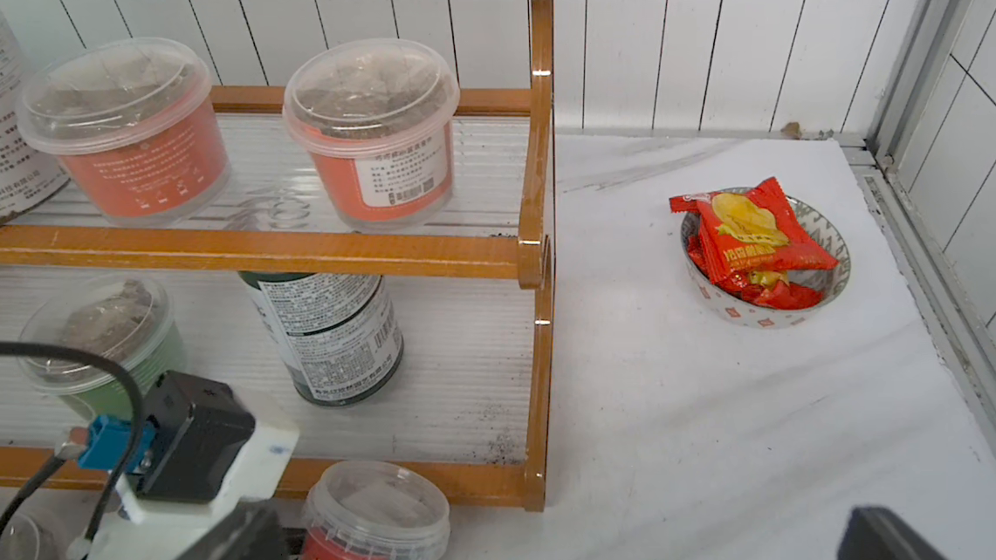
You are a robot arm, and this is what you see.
Between the small patterned bowl and the white-lidded jar at (372, 97), which is further from where the shot was taken? The small patterned bowl
How wide should I open the fingers to get around the white-lidded jar at (372, 97)? 7.2 cm
If you stretched a string from the small patterned bowl at (826, 282) straight to the white-lidded jar at (372, 97), how long would it be? 32.5 cm
